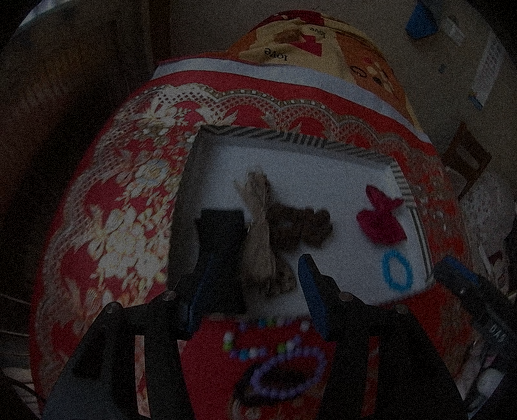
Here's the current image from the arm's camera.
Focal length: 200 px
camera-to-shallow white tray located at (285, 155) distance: 28.1 cm
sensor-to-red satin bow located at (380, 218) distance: 23.1 cm
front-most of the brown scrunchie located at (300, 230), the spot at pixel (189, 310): The spot at pixel (189, 310)
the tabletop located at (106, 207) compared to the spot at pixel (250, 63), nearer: The tabletop located at (106, 207)
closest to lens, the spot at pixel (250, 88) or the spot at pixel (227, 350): The spot at pixel (227, 350)
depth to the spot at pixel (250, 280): 17.2 cm
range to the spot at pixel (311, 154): 29.0 cm
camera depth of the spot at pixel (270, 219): 20.1 cm
